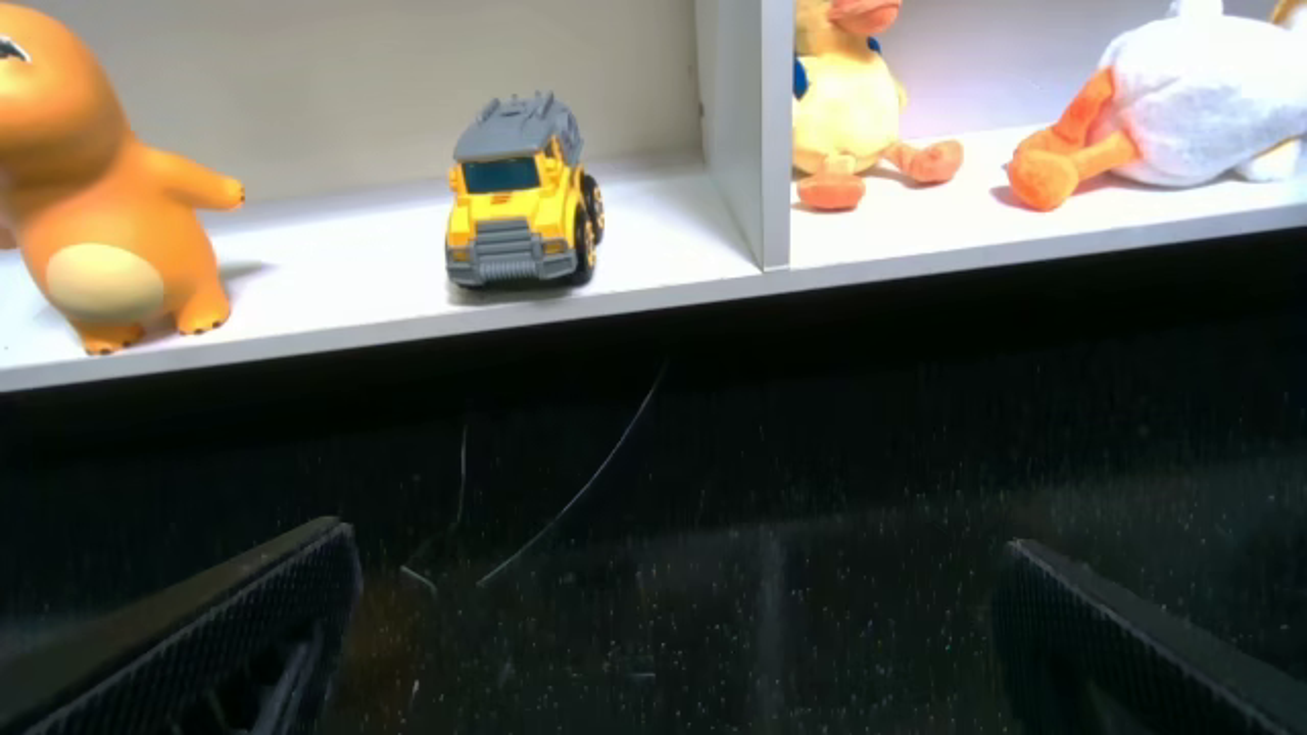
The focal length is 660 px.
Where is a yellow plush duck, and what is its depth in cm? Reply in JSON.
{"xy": [850, 99], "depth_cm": 34.0}
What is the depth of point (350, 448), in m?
0.37
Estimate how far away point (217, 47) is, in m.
0.40
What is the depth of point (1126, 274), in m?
0.44
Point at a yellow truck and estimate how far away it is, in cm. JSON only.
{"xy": [523, 233], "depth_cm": 27.7}
